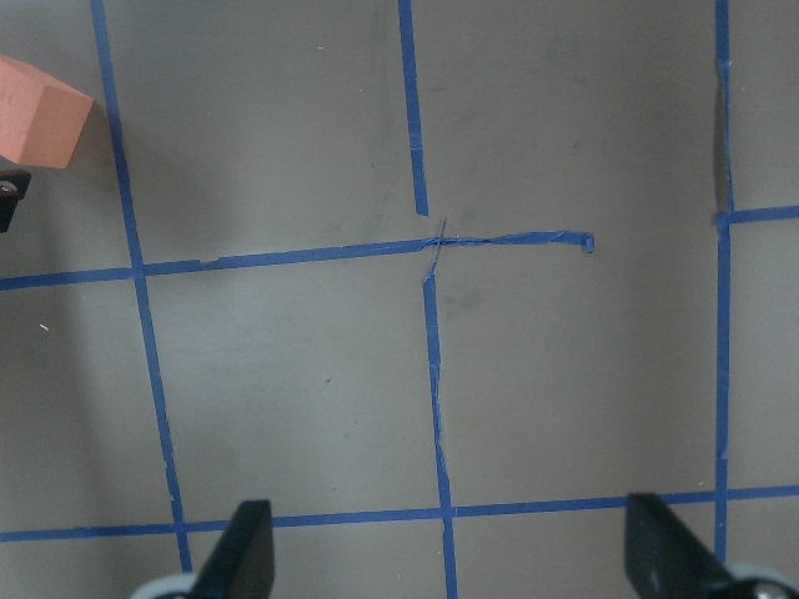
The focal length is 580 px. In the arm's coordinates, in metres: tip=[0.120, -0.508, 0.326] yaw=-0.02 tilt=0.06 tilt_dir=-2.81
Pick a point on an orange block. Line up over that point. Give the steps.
Orange block: at (43, 112)
Spot straight below the gripper: (441, 323)
Offset right in the image ≈ -0.289 m
Offset up in the image ≈ 0.168 m
Image right, in the arm's axes = (cos(yaw), sin(yaw)) = (cos(-0.02), sin(-0.02)) = (1.000, -0.020)
Image up, in the arm's axes = (-sin(yaw), cos(yaw)) = (0.020, 1.000)
Move = offset right · image right + offset up · image up = -0.289 · (1.000, -0.020) + 0.168 · (0.020, 1.000) = (-0.286, 0.174) m
Target = tip + move = (0.120, -0.508) + (-0.286, 0.174) = (-0.166, -0.334) m
Distance to move = √((-0.286)² + 0.174²) = 0.335 m
Lined up before moving (within 0.02 m)? 0.335 ≥ 0.02, so no
